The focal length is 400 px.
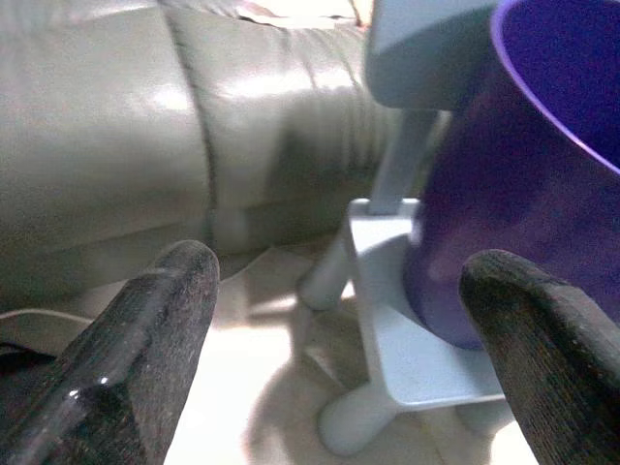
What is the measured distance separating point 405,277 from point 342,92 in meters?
0.242

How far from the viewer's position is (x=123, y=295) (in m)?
0.069

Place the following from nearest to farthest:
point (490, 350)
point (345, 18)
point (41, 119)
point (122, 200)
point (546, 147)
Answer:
point (490, 350)
point (546, 147)
point (41, 119)
point (122, 200)
point (345, 18)

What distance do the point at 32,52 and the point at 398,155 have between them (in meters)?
0.427

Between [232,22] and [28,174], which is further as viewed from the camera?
[232,22]

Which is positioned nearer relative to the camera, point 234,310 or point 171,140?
point 171,140

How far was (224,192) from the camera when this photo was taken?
51.5cm

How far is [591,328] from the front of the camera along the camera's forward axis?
0.205 feet

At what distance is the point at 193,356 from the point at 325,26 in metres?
0.545

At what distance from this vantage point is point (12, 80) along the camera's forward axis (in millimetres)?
391

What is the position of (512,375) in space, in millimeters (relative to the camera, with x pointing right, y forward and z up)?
(40, 79, -29)

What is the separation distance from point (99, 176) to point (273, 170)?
204 millimetres

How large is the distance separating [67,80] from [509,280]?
18.44 inches

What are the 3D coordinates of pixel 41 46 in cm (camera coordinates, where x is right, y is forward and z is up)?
(-29.8, 42.3, 20.3)

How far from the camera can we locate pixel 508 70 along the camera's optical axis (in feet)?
0.830

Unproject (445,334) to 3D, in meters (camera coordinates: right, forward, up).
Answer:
(0.151, 0.451, -0.118)

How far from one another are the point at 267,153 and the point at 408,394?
327 mm

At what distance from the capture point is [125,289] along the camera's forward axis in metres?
0.071

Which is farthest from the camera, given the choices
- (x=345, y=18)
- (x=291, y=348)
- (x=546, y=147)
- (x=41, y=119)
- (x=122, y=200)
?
(x=291, y=348)

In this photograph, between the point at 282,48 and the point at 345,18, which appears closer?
the point at 282,48

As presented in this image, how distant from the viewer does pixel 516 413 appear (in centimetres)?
7.7

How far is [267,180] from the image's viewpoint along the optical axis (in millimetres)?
528

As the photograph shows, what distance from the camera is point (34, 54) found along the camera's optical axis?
41.3cm
